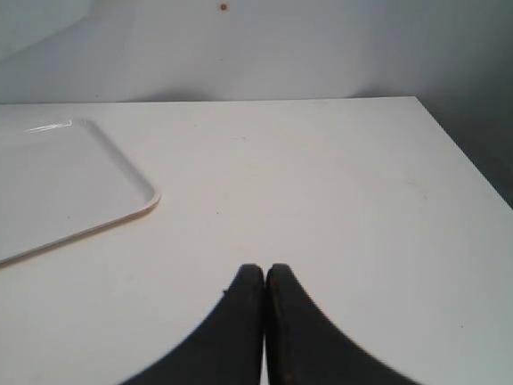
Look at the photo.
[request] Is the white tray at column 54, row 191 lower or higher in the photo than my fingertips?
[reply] higher
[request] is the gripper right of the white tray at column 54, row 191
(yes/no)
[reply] yes
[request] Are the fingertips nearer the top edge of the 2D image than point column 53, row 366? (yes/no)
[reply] yes
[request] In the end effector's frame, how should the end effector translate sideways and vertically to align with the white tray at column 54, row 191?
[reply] left: 216 mm / down: 87 mm
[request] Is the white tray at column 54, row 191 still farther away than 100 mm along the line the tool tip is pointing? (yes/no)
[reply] yes
